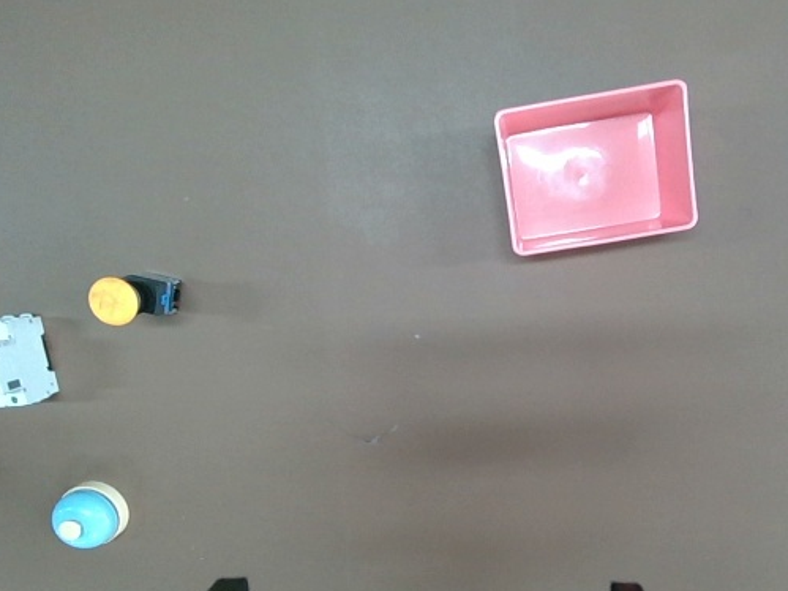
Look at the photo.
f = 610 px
Question: Can the hand, opened 2.5 inches, get around the yellow button?
Answer: yes

